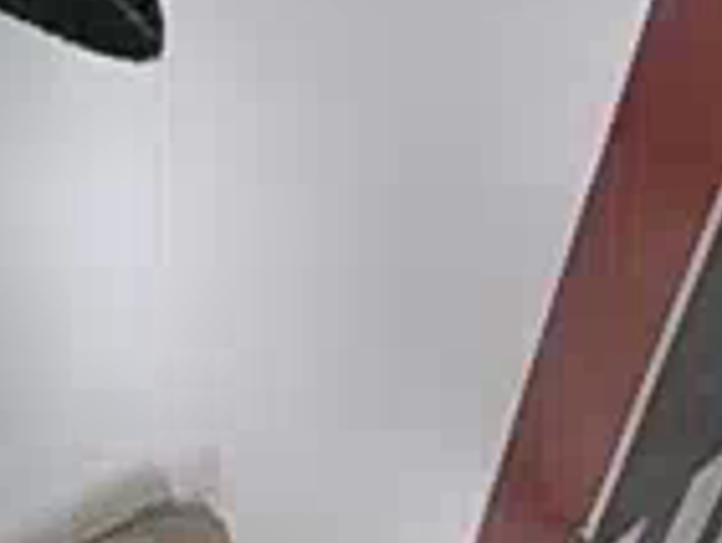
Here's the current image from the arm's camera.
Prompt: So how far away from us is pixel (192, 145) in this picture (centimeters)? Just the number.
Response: 34.0

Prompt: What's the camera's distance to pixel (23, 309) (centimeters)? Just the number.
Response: 32.7

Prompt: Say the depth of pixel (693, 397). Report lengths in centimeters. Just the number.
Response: 383.3

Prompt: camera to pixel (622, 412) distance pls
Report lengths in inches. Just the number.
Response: 131.3

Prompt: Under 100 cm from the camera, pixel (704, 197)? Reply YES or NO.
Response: NO

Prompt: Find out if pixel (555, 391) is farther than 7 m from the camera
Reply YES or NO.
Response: NO

